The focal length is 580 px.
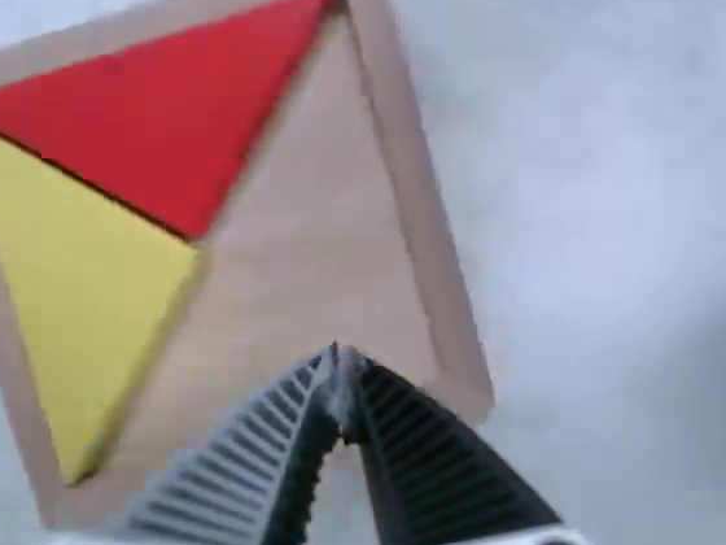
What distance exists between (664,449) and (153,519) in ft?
0.41

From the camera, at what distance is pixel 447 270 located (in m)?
0.15

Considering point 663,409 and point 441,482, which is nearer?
point 441,482

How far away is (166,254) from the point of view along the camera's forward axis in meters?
0.15

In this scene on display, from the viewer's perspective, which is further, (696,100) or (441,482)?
(696,100)

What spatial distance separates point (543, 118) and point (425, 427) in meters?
0.08

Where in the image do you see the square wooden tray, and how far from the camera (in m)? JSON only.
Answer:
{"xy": [298, 277], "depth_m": 0.154}

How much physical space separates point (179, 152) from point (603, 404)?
0.13m

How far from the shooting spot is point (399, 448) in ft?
0.32

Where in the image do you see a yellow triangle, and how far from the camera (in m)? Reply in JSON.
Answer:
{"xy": [69, 288], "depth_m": 0.156}

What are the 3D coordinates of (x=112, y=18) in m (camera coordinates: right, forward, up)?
(-0.064, 0.151, 0.065)

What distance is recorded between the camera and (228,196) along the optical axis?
153mm

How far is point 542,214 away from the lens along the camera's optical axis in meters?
0.15

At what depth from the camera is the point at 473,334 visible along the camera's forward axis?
0.15 meters

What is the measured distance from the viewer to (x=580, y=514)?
15.2 cm

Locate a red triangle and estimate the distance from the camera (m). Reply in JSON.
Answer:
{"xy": [173, 107], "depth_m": 0.151}

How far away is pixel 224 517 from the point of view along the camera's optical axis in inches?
3.30

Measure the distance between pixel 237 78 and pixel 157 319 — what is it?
0.07m

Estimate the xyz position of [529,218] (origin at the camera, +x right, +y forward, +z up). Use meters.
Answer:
(0.042, 0.146, 0.014)
